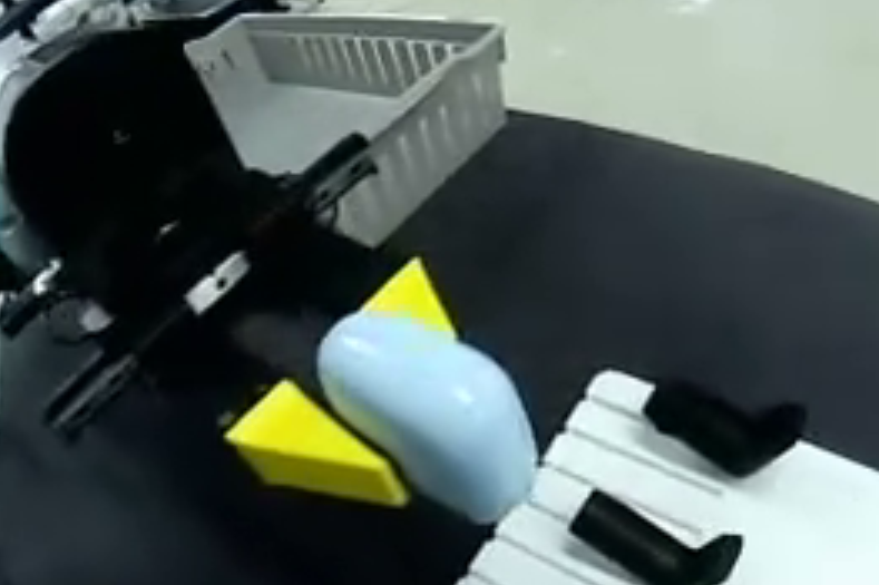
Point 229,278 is 0.150 m above the work surface.
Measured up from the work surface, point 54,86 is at 0.225 m.
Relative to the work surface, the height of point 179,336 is 0.147 m.
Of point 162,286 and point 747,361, point 747,361 is lower.
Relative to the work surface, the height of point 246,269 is 0.149 m.
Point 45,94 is 0.225 m above the work surface.
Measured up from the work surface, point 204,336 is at 0.143 m.
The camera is 0.269 m above the work surface.
